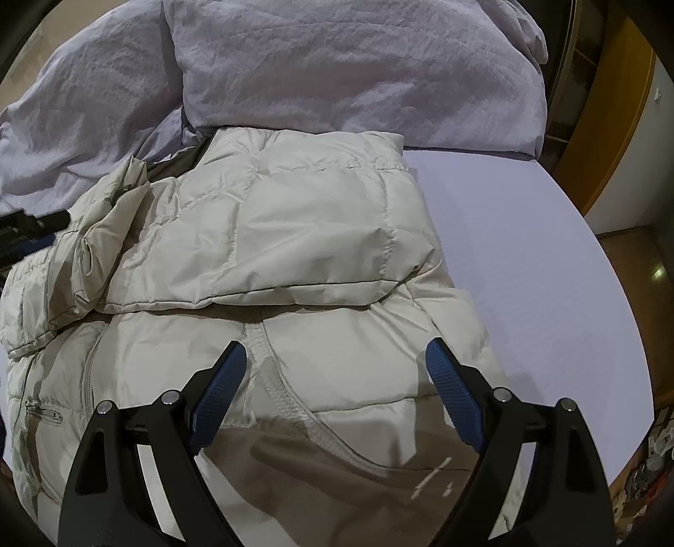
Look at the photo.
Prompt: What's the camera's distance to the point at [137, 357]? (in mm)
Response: 119 mm

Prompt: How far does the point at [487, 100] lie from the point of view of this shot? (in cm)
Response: 22.4 cm

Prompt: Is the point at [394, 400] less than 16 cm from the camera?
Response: yes

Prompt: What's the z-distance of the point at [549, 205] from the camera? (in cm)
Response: 22.4 cm

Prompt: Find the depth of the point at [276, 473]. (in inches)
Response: 3.6 in

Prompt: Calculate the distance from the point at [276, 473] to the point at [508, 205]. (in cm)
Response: 29.5 cm

